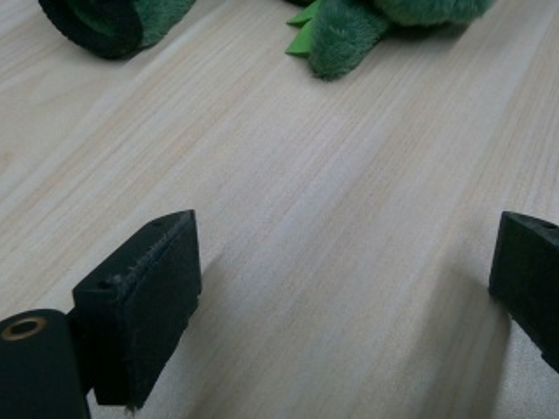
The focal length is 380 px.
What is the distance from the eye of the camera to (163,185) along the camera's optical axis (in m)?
0.12

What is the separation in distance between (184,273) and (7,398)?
3.8 centimetres

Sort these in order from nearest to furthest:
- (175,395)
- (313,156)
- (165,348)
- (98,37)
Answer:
(165,348), (175,395), (313,156), (98,37)

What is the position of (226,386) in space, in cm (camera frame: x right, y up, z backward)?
(-1.3, -4.3, -9.4)

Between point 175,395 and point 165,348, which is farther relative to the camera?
point 175,395

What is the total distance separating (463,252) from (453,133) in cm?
4.3

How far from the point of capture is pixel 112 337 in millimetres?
60

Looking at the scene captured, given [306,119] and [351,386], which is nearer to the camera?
[351,386]

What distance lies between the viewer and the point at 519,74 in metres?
0.13

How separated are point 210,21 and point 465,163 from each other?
11.6cm

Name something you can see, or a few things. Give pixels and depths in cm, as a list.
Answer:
- brighter green felt point (303, 32): 14.8 cm

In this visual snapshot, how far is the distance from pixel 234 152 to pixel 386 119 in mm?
53

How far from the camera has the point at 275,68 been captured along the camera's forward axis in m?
0.14

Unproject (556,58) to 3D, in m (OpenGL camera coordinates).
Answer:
(0.107, 0.059, -0.137)

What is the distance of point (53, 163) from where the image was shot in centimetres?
13.0

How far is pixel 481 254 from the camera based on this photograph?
104 mm

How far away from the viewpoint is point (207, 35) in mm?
155

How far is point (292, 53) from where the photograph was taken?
146mm
